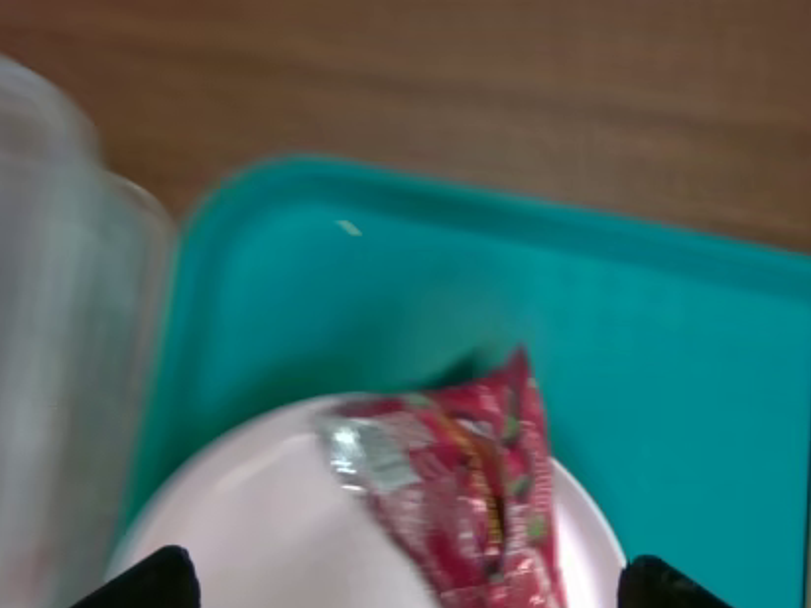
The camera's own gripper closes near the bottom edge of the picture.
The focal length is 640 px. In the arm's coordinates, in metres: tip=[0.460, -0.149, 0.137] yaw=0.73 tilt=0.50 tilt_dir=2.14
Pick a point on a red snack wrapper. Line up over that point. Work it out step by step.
Red snack wrapper: pixel (437, 453)
Spot straight below the gripper: (377, 475)
Offset right in the image ≈ 0.018 m
Offset up in the image ≈ 0.008 m
Image right, in the arm's axes = (cos(yaw), sin(yaw)) = (cos(0.73), sin(0.73)) = (0.745, 0.667)
Image up, in the arm's axes = (-sin(yaw), cos(yaw)) = (-0.667, 0.745)
Move = offset right × image right + offset up × image up = 0.018 × (0.745, 0.667) + 0.008 × (-0.667, 0.745) = (0.008, 0.018) m
Target = tip + move = (0.460, -0.149) + (0.008, 0.018) = (0.468, -0.131) m
Distance to move = √(0.008² + 0.018²) = 0.01970 m
Lined up before the move (within 0.02 m)? 0.01970 < 0.02, so yes
